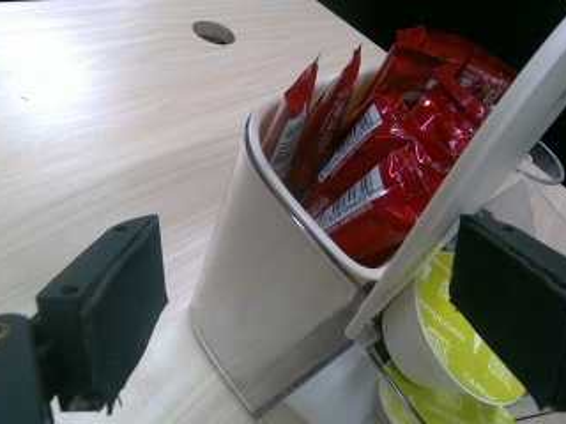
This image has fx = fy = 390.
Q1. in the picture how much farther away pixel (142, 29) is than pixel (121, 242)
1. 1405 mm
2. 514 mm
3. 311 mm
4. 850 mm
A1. 3

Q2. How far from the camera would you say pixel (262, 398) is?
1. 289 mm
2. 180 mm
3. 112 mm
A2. 2

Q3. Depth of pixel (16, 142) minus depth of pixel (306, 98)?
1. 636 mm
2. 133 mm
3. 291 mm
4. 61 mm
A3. 2

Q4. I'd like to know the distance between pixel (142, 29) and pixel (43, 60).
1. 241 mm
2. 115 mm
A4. 2

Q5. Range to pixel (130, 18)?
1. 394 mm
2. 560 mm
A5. 1

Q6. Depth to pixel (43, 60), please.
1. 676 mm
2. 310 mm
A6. 2

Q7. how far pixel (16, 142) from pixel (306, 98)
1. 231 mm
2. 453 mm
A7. 1

